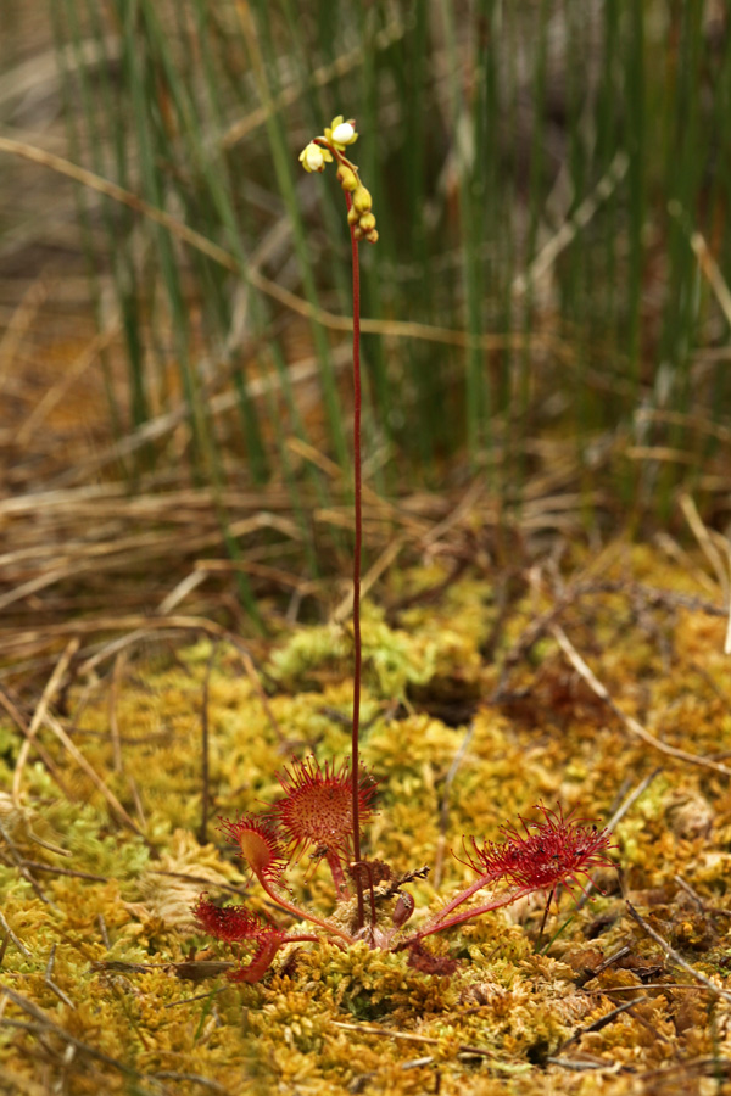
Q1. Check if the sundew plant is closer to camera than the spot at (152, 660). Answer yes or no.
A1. yes

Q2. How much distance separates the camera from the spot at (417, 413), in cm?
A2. 46.6 centimeters

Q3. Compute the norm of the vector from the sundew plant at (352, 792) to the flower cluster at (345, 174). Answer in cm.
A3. 10.6 centimeters

